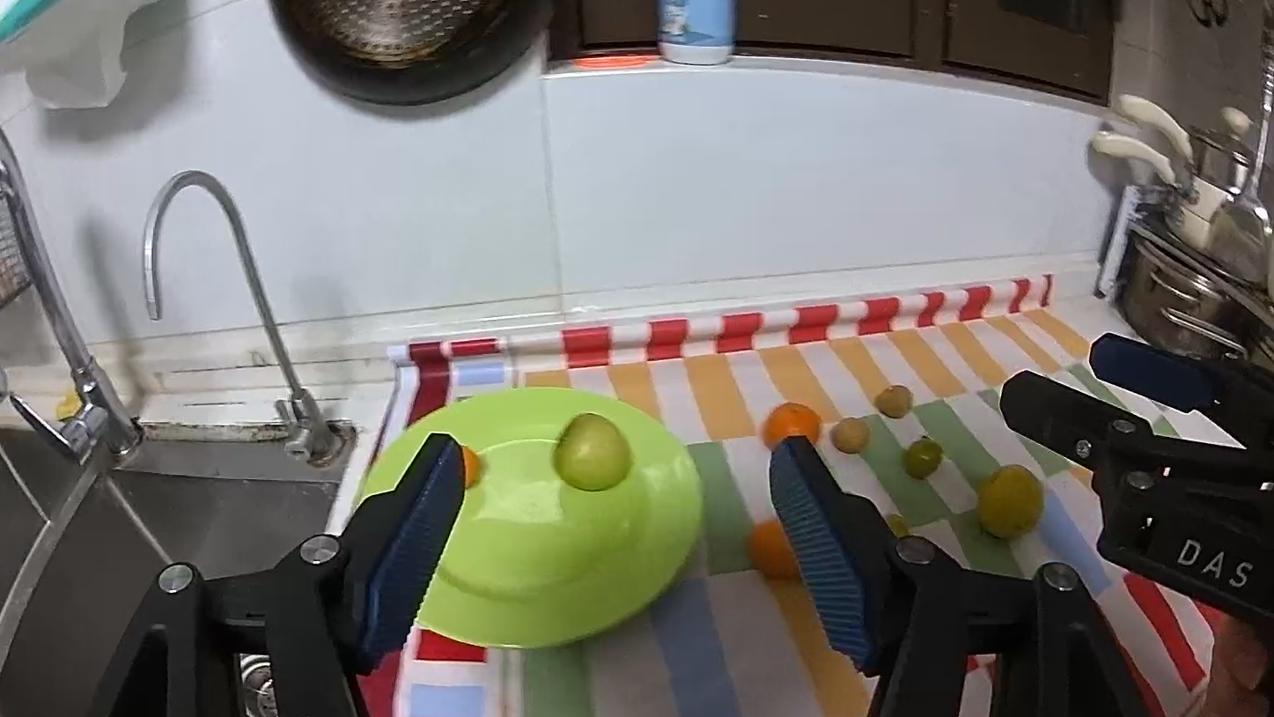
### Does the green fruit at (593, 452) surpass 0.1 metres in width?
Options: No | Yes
No

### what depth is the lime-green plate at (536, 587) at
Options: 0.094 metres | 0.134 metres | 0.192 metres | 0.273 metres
0.273 metres

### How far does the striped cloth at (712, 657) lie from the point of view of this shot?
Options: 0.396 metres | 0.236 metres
0.236 metres

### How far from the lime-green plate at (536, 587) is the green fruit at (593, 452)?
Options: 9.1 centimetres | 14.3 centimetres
9.1 centimetres

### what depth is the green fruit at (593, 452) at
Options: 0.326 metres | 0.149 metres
0.326 metres

